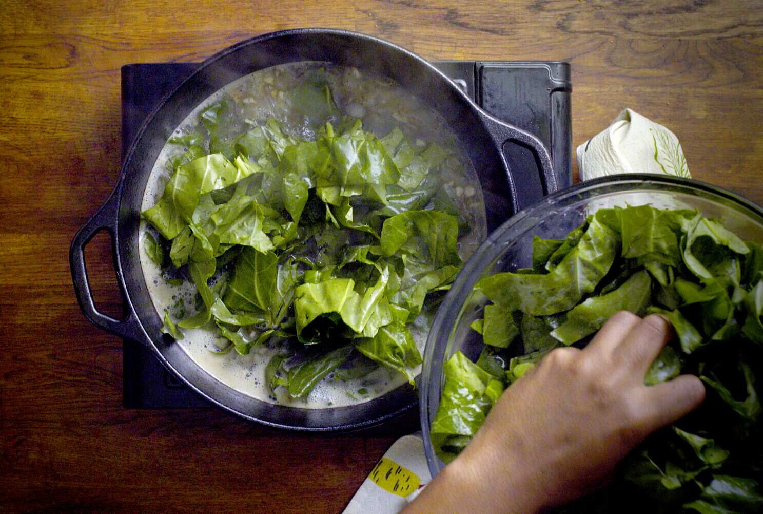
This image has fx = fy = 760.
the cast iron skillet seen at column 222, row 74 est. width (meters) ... 0.305
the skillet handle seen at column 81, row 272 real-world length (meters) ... 0.088
